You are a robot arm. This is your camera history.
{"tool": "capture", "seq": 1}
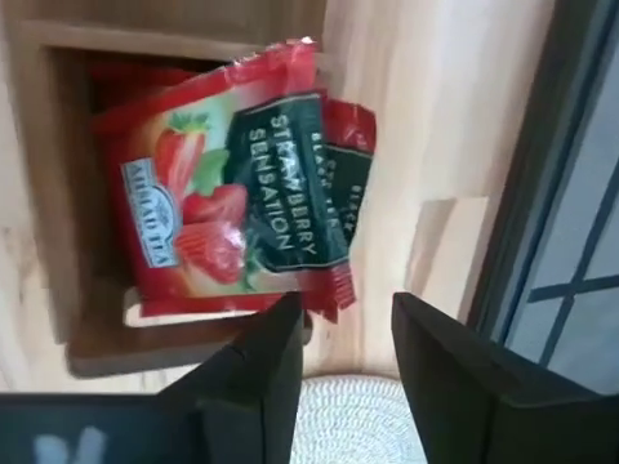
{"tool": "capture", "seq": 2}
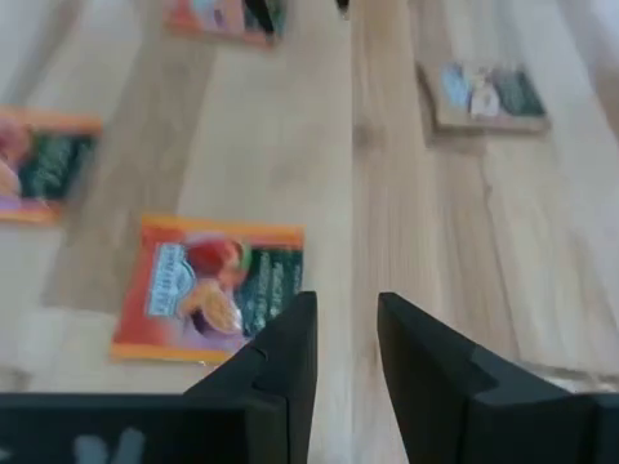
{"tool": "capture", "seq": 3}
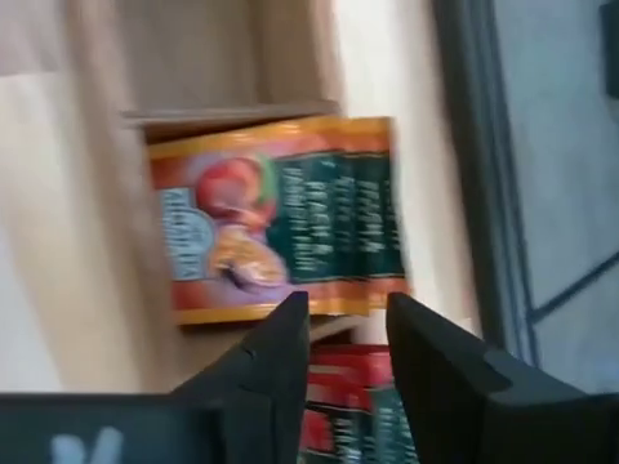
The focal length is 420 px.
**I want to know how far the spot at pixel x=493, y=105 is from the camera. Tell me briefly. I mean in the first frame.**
The spot at pixel x=493, y=105 sits 0.196 meters from the camera.

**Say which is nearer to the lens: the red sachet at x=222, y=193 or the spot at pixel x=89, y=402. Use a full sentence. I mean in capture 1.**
Of the red sachet at x=222, y=193 and the spot at pixel x=89, y=402, the camera is closer to the spot at pixel x=89, y=402.

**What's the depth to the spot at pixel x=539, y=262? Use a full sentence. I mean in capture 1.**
The spot at pixel x=539, y=262 lies at roughly 0.231 meters from the camera.

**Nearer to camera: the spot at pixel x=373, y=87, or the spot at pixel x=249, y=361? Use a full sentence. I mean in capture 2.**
Of the spot at pixel x=249, y=361 and the spot at pixel x=373, y=87, the one nearer the lens is the spot at pixel x=249, y=361.

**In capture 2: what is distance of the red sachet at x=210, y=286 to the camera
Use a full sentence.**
The image puts the red sachet at x=210, y=286 at a depth of 0.180 meters.

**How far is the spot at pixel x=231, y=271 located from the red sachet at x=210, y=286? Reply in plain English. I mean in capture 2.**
Straight-line distance, the spot at pixel x=231, y=271 to the red sachet at x=210, y=286: 0.011 meters.

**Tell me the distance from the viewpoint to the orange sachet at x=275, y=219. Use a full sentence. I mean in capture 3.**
Measured from the camera, the orange sachet at x=275, y=219 is 0.137 meters away.

